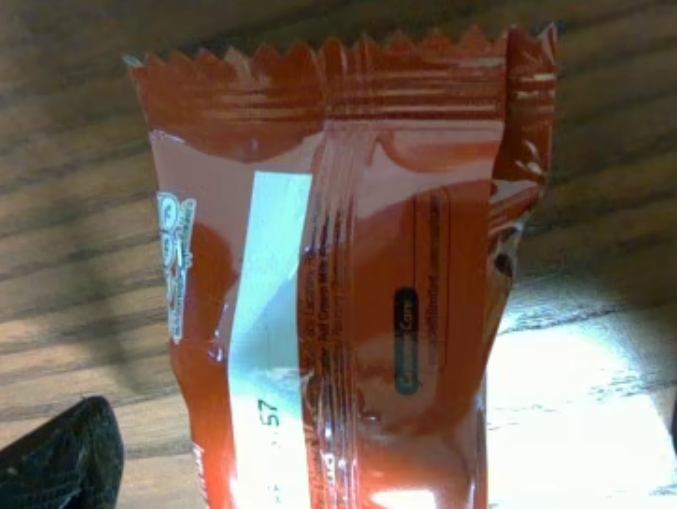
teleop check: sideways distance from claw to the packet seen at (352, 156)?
From here, 0.3cm left.

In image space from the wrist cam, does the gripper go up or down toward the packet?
Shift up, then it points at the packet.

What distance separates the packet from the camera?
6.6cm from the camera.

